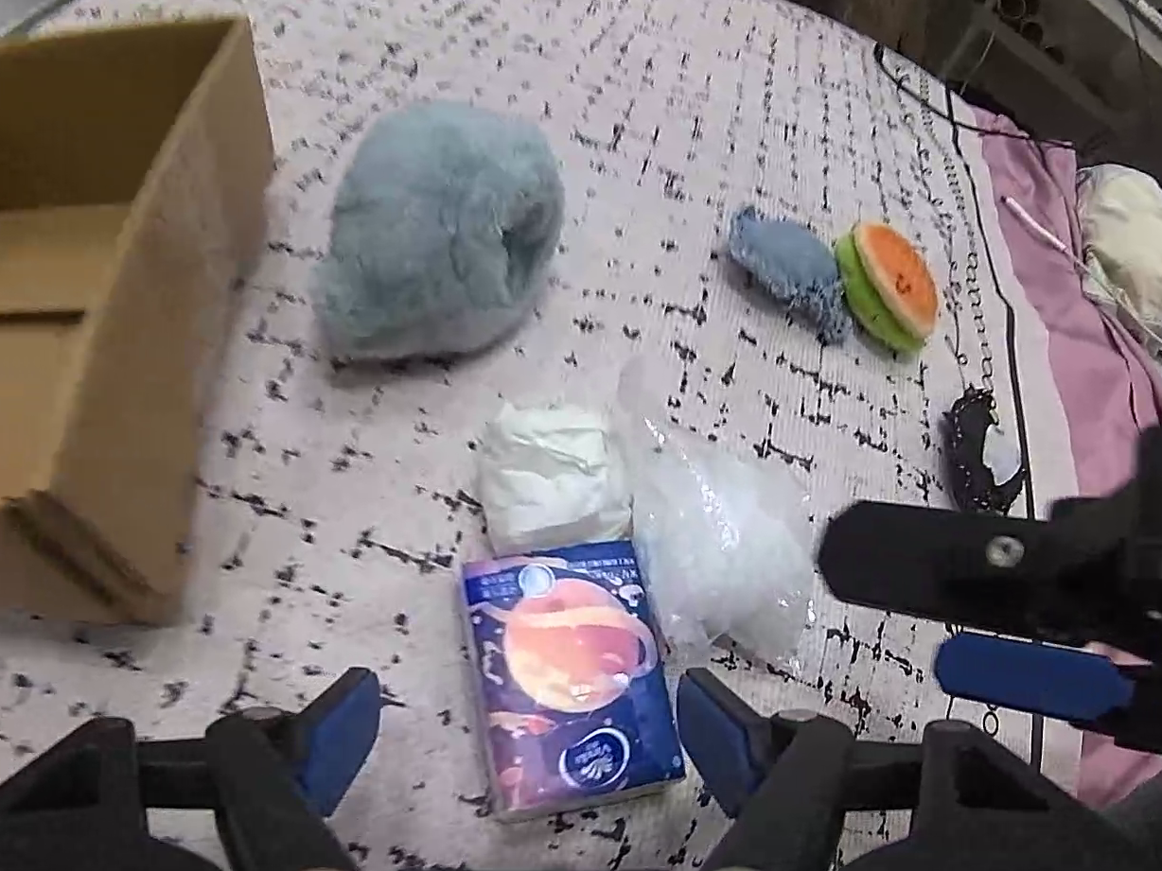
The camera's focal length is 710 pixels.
- is the tissue pack thinner than 2 cm across
- no
- Which of the tissue pack or the cardboard box is the shorter distance from the camera?
- The tissue pack sits closer.
- Compute the depth of the fluffy blue plush at (451, 196) in camera coordinates.
- Maybe 19.3 cm.
